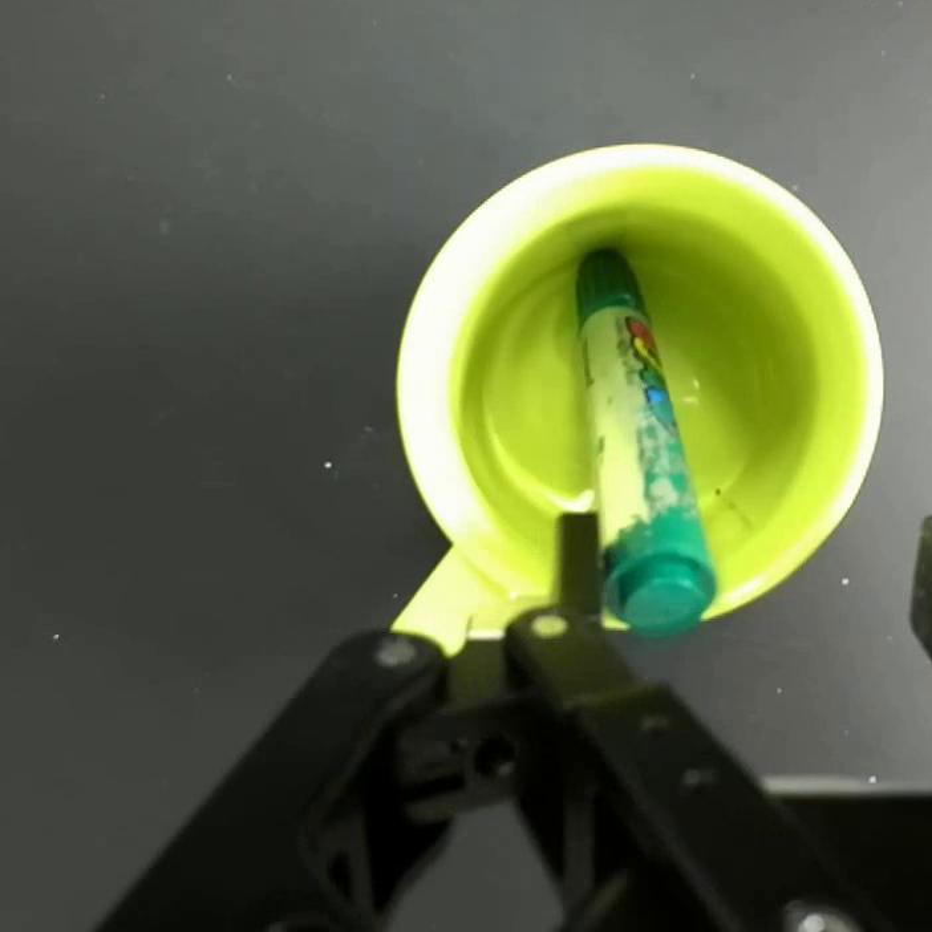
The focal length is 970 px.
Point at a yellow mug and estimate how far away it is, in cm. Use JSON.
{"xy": [740, 263], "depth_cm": 19.9}
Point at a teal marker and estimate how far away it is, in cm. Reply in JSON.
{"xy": [657, 568], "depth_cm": 15.6}
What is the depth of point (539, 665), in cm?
11.5
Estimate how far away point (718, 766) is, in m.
0.091
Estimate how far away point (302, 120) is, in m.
0.263
